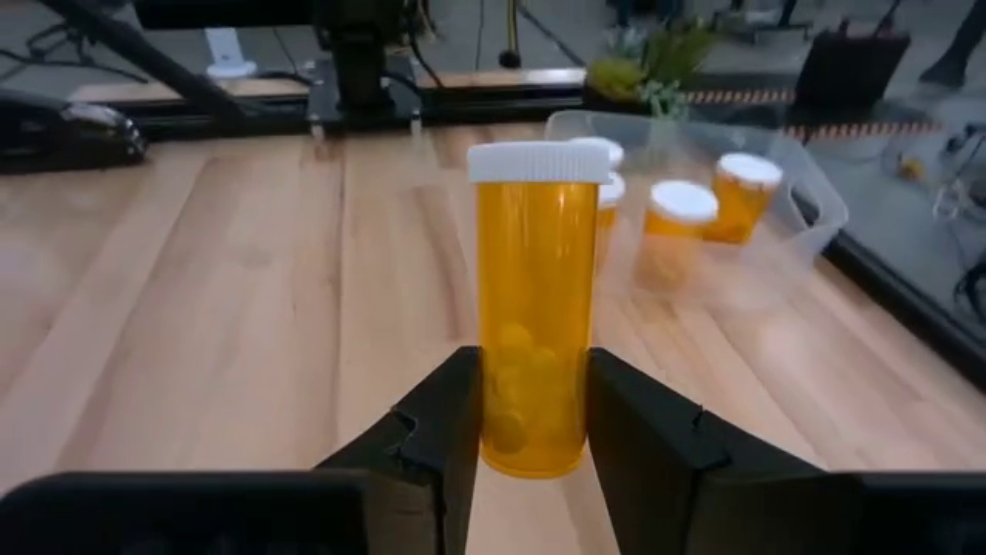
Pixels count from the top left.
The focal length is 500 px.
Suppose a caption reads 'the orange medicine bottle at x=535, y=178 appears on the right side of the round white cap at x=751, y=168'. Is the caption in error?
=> Yes
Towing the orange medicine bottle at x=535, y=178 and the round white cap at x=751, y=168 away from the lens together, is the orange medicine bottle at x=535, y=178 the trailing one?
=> Yes
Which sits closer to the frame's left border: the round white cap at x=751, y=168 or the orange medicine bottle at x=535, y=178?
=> The orange medicine bottle
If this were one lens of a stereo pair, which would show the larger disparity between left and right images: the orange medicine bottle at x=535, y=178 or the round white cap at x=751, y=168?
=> The orange medicine bottle
